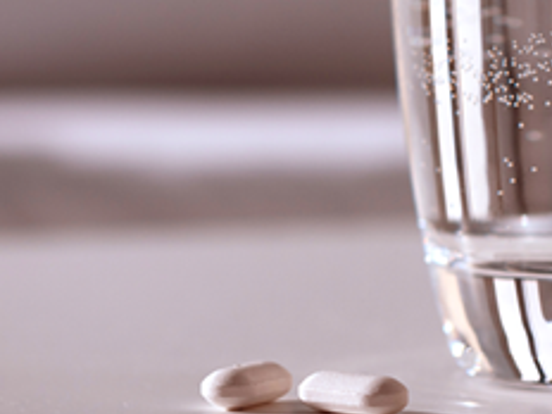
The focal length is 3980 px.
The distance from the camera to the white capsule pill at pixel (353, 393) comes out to 0.620 m.
